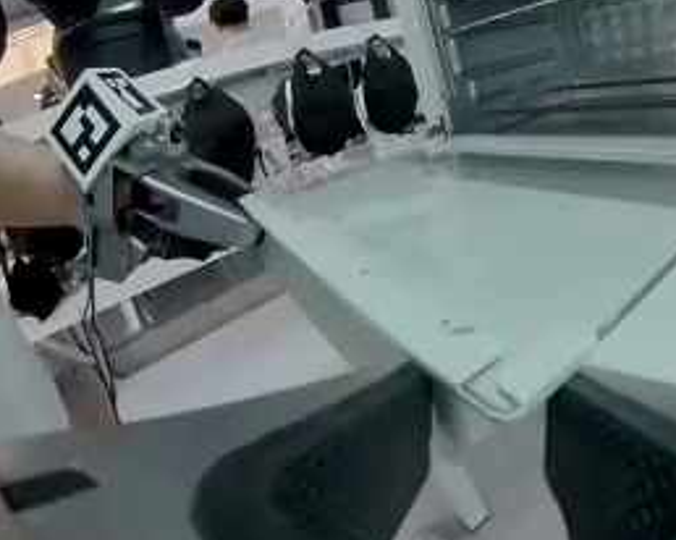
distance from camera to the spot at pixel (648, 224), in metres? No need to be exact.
Around 0.13 metres.
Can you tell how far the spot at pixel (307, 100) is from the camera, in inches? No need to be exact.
Around 35 inches.
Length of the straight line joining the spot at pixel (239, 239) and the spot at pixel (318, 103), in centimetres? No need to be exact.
Around 67 centimetres.
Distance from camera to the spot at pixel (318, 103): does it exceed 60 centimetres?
Yes.
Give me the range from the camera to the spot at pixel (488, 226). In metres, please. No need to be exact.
Around 0.19 metres.
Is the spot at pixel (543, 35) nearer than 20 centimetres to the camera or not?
No.
